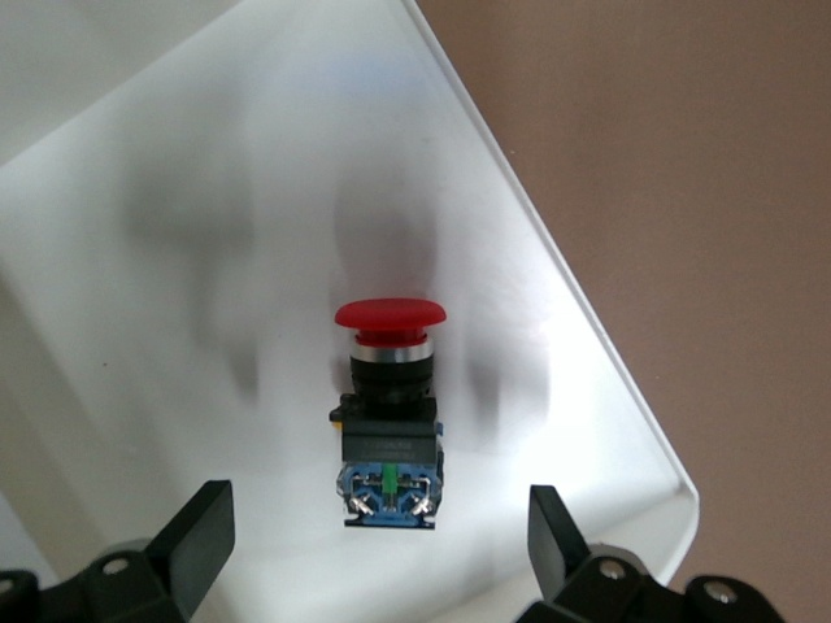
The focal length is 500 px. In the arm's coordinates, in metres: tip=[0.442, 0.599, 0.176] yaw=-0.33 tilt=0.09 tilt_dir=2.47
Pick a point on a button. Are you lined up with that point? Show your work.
Button: pixel (390, 415)
Where the gripper would land: (390, 482)
Gap right in the image ~ 0.000 m
Gap up in the image ~ 0.024 m
Image right, in the arm's axes = (cos(yaw), sin(yaw)) = (cos(-0.33), sin(-0.33)) = (0.946, -0.324)
Image up, in the arm's axes = (-sin(yaw), cos(yaw)) = (0.324, 0.946)
Move = gap right * image right + gap up * image up = 0.000 * (0.946, -0.324) + 0.024 * (0.324, 0.946) = (0.008, 0.023) m
Target = tip + move = (0.442, 0.599) + (0.008, 0.023) = (0.450, 0.622) m
Distance to move = sqrt(0.008**2 + 0.023**2) = 0.024 m
Lined up (within 0.02 m)? 0.024 >= 0.02, so no
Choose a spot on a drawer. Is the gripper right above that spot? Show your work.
Drawer: pixel (156, 260)
Where the gripper would land: (390, 482)
Gap right in the image ~ -0.099 m
Gap up in the image ~ 0.079 m
Image right, in the arm's axes = (cos(yaw), sin(yaw)) = (cos(-0.33), sin(-0.33)) = (0.946, -0.324)
Image up, in the arm's axes = (-sin(yaw), cos(yaw)) = (0.324, 0.946)
Move = gap right * image right + gap up * image up = -0.099 * (0.946, -0.324) + 0.079 * (0.324, 0.946) = (-0.068, 0.107) m
Target = tip + move = (0.442, 0.599) + (-0.068, 0.107) = (0.374, 0.706) m
Distance to move = sqrt((-0.068)**2 + 0.107**2) = 0.127 m
Lined up (within 0.02 m)? 0.127 >= 0.02, so no
